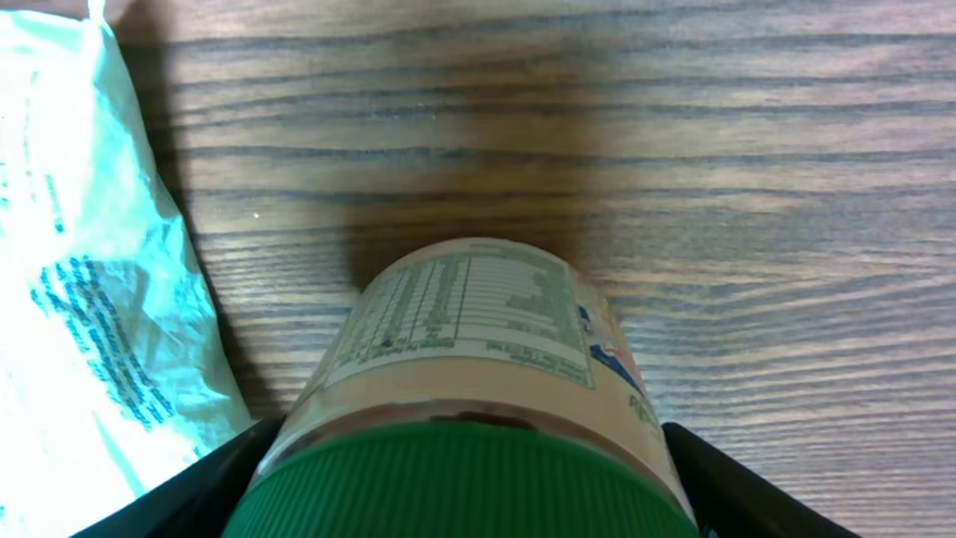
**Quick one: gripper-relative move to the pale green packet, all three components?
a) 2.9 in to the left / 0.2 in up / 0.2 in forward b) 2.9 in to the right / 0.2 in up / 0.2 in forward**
a)

